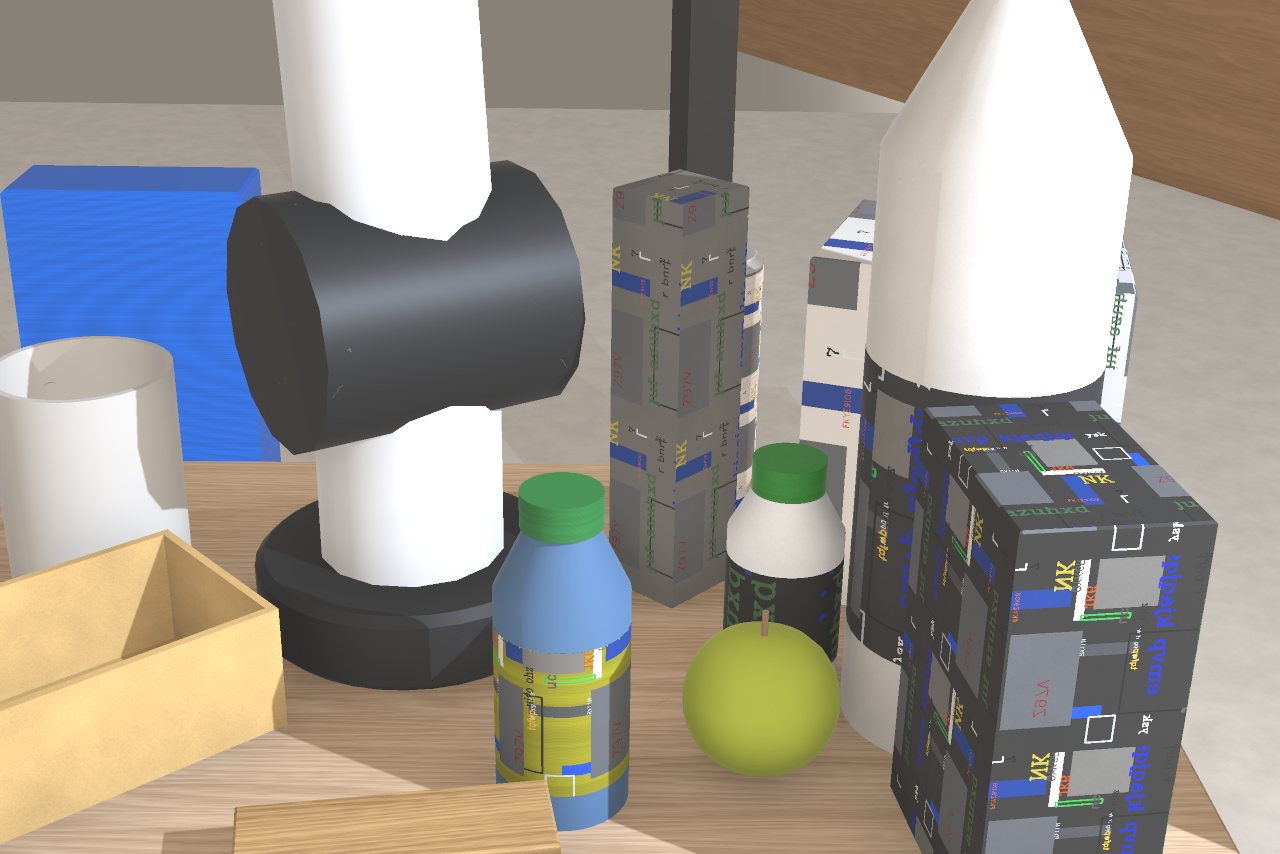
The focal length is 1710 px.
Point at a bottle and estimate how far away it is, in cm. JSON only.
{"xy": [563, 653], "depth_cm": 58.9}
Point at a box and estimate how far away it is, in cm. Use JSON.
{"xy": [676, 378], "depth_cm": 72.4}
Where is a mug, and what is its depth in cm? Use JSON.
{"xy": [88, 448], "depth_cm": 69.7}
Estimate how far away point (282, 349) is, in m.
0.673
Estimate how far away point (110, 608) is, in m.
0.707
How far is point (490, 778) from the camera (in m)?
0.647
